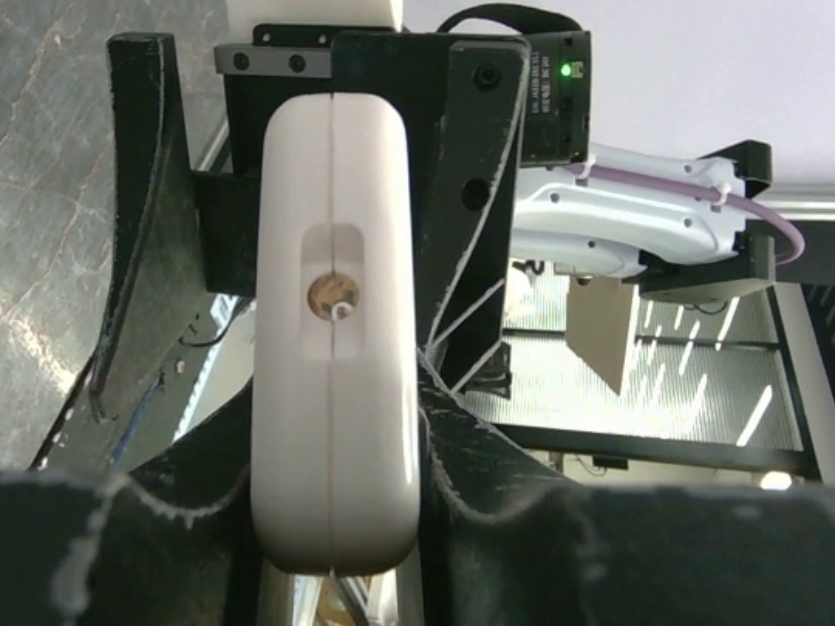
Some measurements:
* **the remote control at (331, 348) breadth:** 0.016 m
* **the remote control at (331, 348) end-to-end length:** 0.051 m
